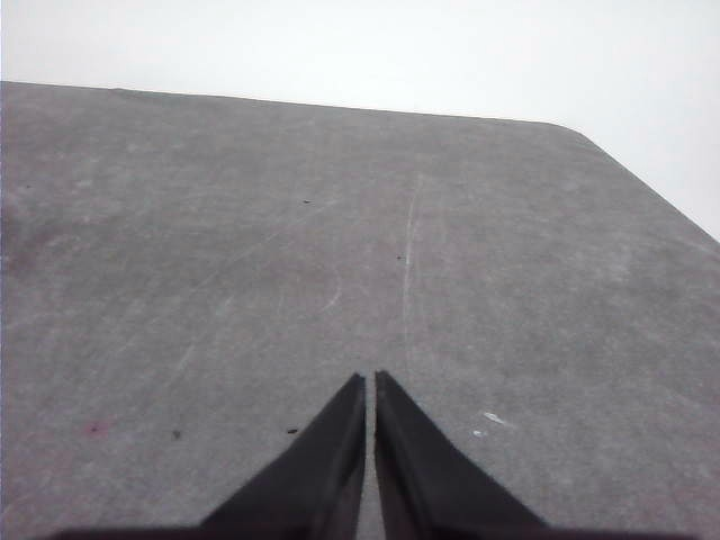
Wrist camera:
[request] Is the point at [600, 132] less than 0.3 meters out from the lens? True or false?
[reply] false
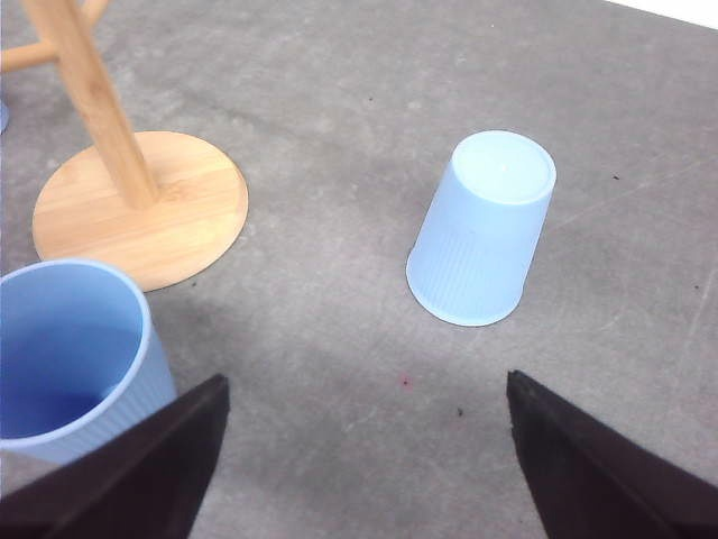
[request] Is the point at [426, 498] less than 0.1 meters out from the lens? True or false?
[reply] false
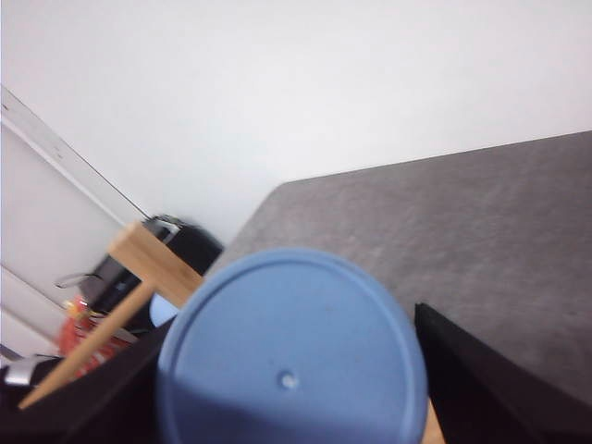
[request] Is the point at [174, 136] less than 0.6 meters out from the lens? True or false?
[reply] false
